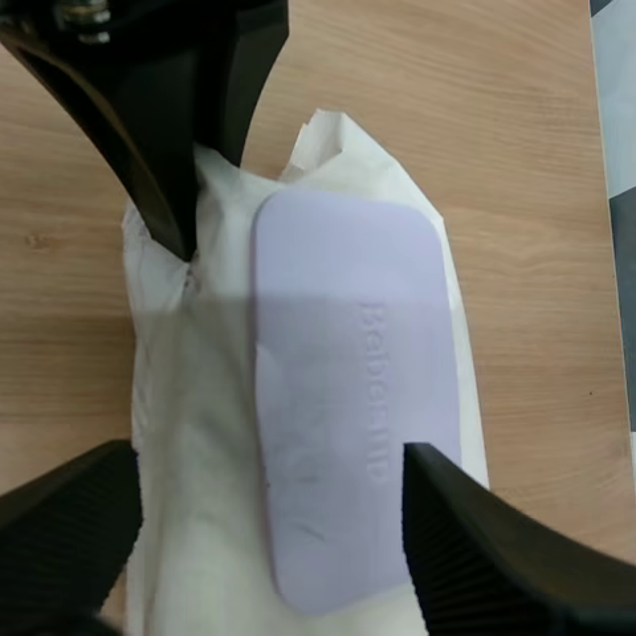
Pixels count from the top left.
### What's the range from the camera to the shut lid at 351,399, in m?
approx. 0.144 m

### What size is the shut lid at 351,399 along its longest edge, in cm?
approx. 11.5 cm

